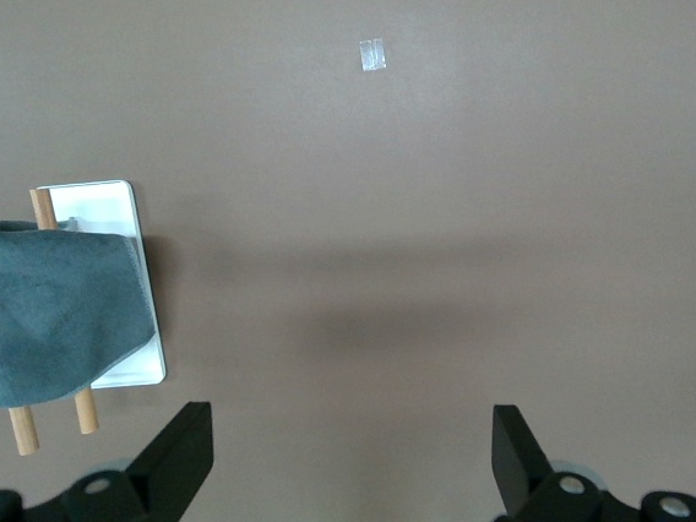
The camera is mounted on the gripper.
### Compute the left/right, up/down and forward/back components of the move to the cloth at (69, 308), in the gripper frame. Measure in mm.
283 mm to the left; 31 mm down; 270 mm forward.

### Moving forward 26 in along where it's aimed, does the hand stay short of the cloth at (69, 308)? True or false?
False.

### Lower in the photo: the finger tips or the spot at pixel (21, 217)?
The finger tips.

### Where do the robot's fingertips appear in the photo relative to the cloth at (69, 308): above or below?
Below.

